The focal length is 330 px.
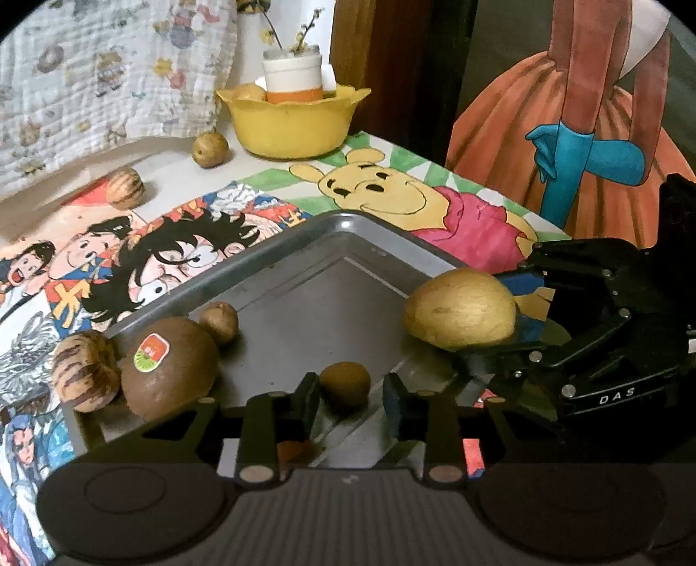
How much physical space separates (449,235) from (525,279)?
0.490 ft

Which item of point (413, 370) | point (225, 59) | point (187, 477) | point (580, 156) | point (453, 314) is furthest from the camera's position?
point (580, 156)

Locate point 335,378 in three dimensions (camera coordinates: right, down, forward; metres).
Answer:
(-0.009, 0.040, 0.166)

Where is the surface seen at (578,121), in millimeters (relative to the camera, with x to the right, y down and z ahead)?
(427, -338, 422)

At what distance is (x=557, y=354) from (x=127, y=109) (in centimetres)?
49.7

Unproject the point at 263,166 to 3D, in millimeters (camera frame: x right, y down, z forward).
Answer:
(-123, -189, 411)

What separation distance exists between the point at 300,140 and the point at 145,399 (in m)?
0.365

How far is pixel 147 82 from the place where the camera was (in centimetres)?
27.8

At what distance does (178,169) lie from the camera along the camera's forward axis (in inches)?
15.55

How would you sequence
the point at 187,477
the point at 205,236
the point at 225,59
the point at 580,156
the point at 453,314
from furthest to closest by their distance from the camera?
the point at 580,156, the point at 225,59, the point at 205,236, the point at 453,314, the point at 187,477

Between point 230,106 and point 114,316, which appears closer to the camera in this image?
point 114,316

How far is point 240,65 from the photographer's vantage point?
391 mm

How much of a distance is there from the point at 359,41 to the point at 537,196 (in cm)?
46.0

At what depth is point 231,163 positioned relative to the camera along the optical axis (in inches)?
16.34

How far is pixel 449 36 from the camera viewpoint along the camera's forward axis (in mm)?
470

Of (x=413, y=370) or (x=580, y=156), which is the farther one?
(x=580, y=156)

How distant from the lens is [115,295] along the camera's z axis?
225 mm

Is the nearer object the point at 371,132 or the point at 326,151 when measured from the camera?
the point at 326,151

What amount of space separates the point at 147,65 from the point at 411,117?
1.806 ft

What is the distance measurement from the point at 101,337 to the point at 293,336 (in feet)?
0.440

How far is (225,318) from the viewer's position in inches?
7.67

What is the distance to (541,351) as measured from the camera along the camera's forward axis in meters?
0.143

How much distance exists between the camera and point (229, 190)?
357 millimetres
